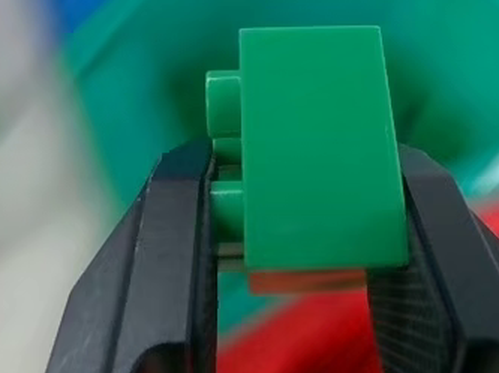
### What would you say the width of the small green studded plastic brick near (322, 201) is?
19mm

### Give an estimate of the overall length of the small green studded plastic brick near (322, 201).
32mm

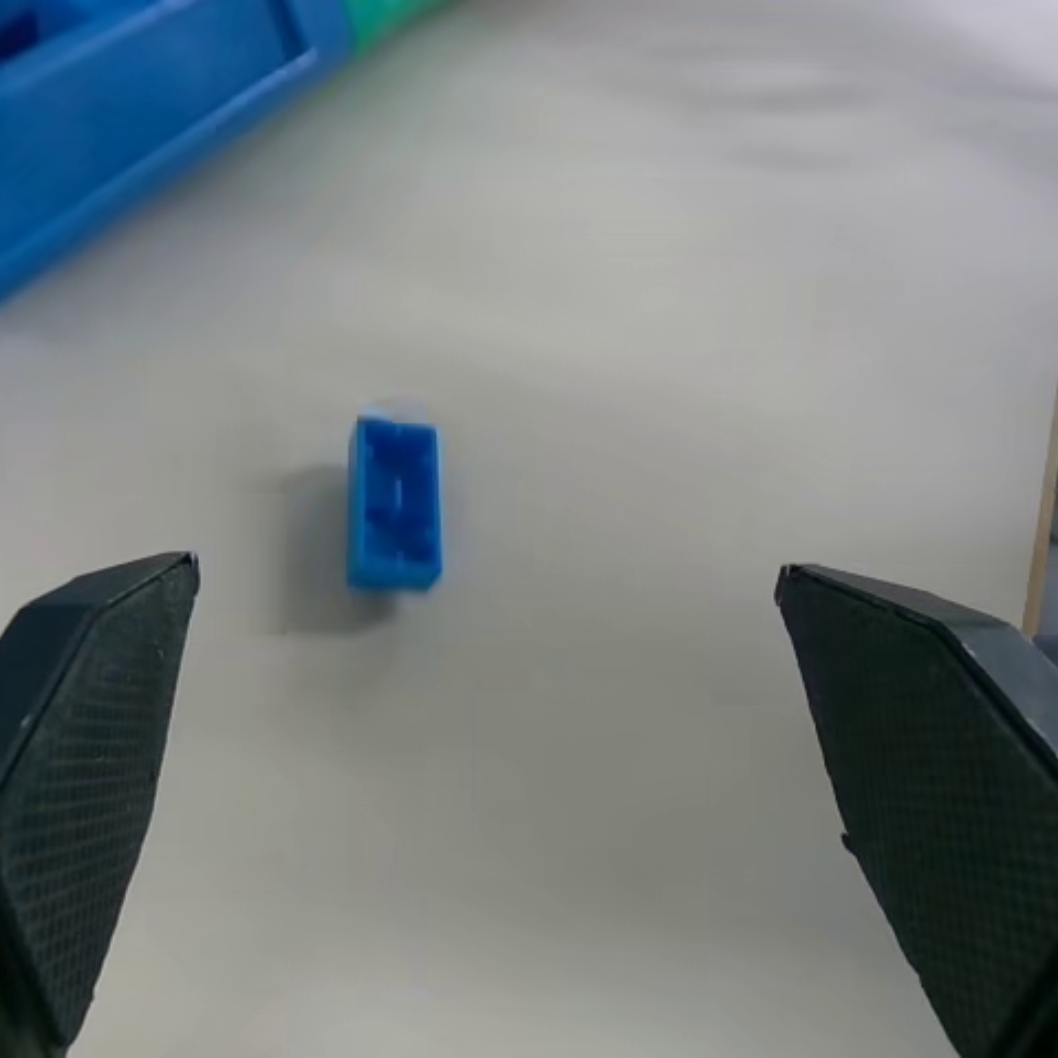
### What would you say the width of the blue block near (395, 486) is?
18mm

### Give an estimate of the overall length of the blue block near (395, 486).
33mm

